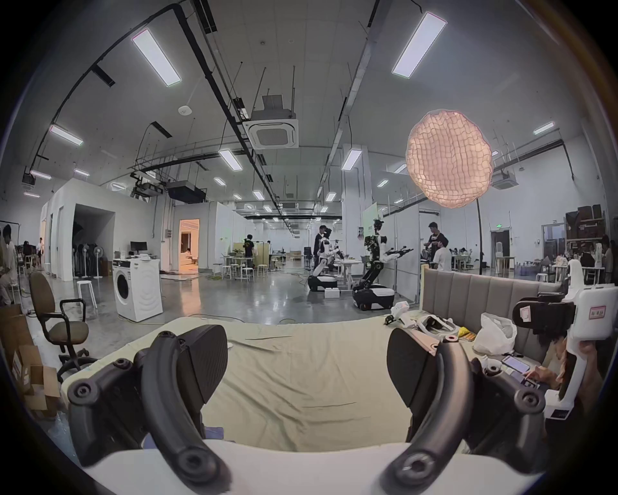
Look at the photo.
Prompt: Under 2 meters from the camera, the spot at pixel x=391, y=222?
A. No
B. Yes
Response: A

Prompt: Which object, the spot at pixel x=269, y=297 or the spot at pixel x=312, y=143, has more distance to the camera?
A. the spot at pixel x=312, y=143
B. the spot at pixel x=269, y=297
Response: A

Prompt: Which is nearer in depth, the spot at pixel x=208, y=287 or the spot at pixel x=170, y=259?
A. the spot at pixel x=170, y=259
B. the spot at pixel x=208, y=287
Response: B

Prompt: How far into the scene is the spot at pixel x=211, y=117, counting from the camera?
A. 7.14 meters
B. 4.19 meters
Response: B

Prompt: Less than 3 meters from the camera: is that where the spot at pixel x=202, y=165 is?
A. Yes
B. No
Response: B

